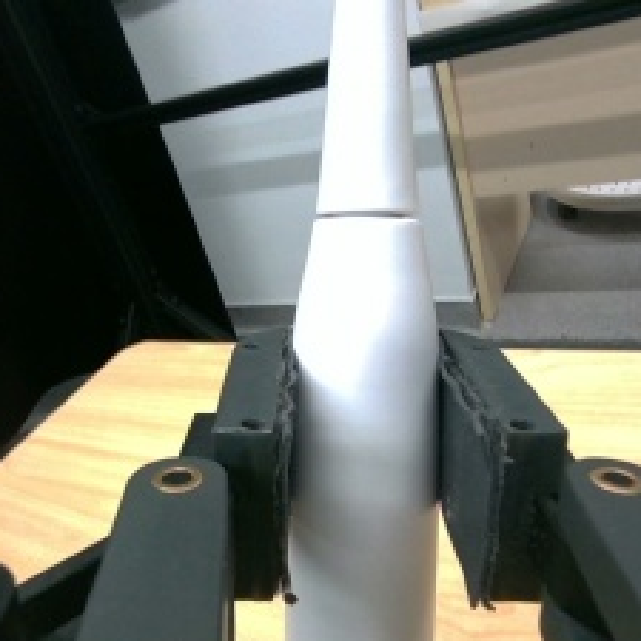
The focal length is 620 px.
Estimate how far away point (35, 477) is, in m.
0.440
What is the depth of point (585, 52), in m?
1.137
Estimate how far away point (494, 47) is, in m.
0.925
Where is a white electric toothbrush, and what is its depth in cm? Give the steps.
Location: (363, 522)
Edges: (294, 340), (436, 344)
Size in the image = √((436 - 294)² + (344 - 340)²) = 142 px
Actual size ≈ 2.2 cm
Distance = focal length · actual size / size in the image = 620 · 2.2 / 142 = 9.6 cm
